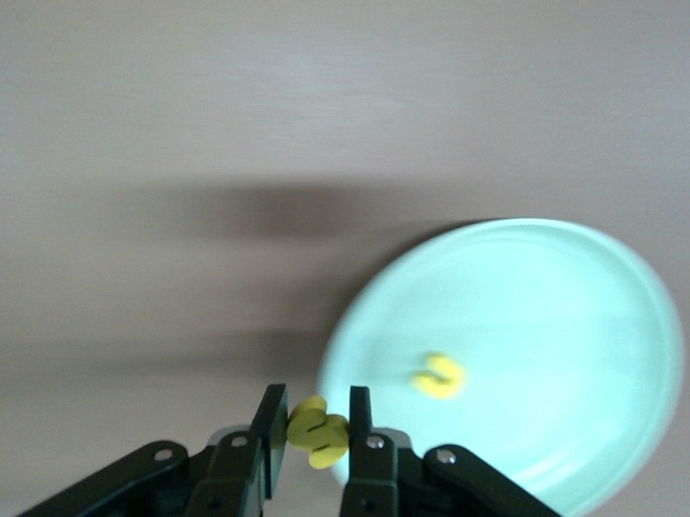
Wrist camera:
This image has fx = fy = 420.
| depth to point (634, 256) | 23.9 cm |
| camera depth of the green plate at (539, 303) | 23.6 cm |
| point (563, 266) range from camera | 23.0 cm |
| point (137, 304) observed depth | 22.4 cm |
| camera depth of point (106, 337) | 22.7 cm |
| point (601, 50) to the green plate at (539, 303) dist | 13.6 cm |
| dist point (561, 186) to point (106, 337) | 26.3 cm |
